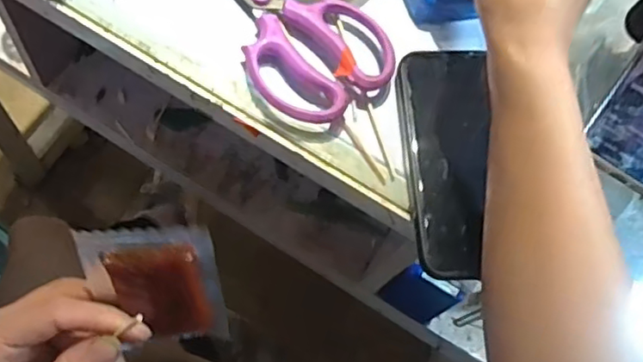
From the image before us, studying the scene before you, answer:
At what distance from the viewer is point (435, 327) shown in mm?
538

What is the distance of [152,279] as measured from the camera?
9.74 inches

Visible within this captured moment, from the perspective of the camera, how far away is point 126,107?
57.3 cm

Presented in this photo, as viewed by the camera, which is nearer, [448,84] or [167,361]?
[448,84]

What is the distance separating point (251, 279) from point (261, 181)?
0.524 meters

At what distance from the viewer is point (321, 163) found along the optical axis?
0.404 metres

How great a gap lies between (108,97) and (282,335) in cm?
62.8

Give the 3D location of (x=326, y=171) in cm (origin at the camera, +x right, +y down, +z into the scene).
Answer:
(0.1, -0.5, 40.4)

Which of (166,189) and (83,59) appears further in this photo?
(166,189)

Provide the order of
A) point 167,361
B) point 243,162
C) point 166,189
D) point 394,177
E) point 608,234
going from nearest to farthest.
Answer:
1. point 608,234
2. point 394,177
3. point 167,361
4. point 243,162
5. point 166,189

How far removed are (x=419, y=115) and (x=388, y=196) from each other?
58mm

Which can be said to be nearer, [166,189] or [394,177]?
[394,177]

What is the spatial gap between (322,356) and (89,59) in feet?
2.268

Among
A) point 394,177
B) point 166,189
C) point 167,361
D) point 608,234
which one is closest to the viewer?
point 608,234

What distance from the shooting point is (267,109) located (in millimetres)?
408

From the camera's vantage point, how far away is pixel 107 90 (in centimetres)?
57.6

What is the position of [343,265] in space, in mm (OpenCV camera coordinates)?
(18, 81, 554)

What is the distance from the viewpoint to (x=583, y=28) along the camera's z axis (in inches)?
21.00

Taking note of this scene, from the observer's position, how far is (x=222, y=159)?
22.22 inches

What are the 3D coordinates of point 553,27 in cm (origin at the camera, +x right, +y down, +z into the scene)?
(11.5, -7.6, 32.9)

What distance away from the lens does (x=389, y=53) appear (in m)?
0.417

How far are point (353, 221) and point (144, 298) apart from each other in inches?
12.78

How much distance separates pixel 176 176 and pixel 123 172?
73.7cm
